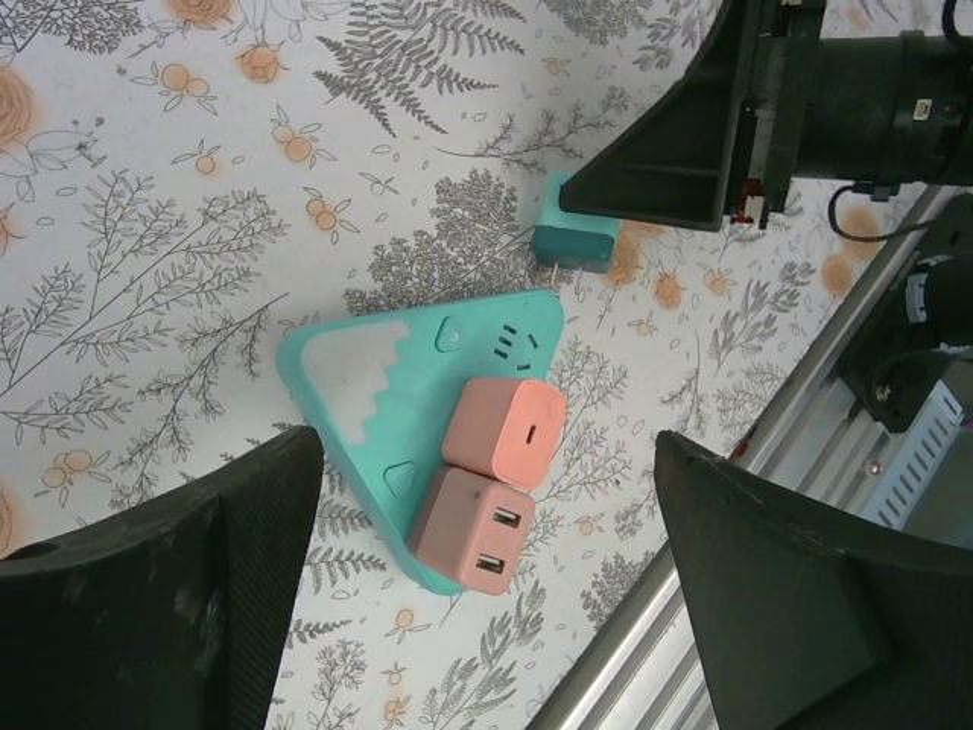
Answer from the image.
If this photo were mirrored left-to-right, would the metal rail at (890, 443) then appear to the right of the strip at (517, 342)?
No.
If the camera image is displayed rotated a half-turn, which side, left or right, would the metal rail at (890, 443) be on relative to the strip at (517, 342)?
Left.
